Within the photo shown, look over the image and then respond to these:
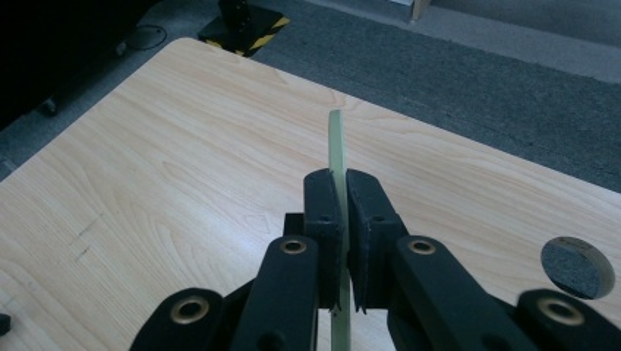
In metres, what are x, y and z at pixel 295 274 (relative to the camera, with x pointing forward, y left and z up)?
(0.063, 0.003, -0.020)

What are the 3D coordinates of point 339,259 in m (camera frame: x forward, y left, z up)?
(0.079, -0.007, -0.021)

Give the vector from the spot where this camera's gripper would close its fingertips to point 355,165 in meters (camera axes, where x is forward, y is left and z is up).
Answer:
(0.214, -0.037, 0.016)

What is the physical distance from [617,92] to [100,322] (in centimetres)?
151.1

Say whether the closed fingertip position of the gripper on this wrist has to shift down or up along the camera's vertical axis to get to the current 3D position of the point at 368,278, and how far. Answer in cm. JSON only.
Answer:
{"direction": "down", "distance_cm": 1.9}

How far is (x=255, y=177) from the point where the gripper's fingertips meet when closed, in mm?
230

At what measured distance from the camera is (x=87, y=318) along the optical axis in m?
0.277

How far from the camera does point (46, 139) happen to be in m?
1.307

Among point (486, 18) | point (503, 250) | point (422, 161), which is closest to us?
point (503, 250)

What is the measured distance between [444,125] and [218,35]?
43.10 inches

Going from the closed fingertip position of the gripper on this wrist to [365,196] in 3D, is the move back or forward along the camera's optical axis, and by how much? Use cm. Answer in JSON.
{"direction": "back", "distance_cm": 2.3}

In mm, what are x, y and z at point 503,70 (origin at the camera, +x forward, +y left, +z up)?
(1179, -720, 389)

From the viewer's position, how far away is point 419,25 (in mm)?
1374

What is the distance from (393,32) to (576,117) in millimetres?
745

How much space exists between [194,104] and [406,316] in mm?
391

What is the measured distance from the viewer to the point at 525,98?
1100 mm

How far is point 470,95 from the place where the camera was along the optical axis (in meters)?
1.132

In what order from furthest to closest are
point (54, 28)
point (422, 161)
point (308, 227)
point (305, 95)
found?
point (54, 28) → point (305, 95) → point (422, 161) → point (308, 227)

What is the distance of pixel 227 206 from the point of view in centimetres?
31.8

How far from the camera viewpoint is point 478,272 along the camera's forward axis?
0.259 m

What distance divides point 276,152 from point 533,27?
4.786ft

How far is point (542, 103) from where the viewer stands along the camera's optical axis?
108.1 cm

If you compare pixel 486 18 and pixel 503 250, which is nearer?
pixel 503 250

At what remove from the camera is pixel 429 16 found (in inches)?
55.00

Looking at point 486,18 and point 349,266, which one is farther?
point 486,18

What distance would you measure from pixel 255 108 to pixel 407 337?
1.146 ft

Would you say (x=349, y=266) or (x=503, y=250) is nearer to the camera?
(x=349, y=266)
